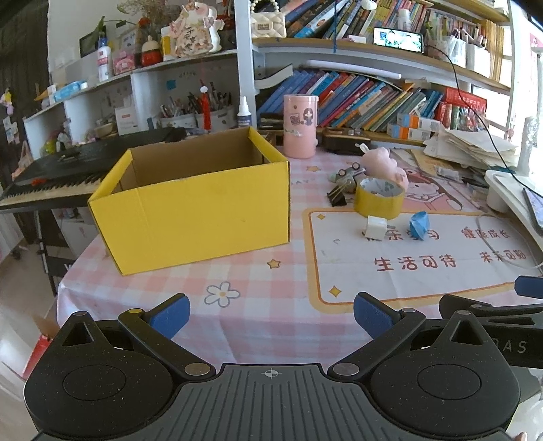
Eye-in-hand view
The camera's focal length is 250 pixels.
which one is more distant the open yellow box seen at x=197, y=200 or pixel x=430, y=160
pixel x=430, y=160

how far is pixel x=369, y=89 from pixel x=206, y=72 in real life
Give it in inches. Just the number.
24.5

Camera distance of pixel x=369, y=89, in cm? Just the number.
66.0

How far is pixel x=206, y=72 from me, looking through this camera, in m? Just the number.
0.835

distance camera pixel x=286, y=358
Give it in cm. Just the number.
27.4

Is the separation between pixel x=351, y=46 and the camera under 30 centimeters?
no

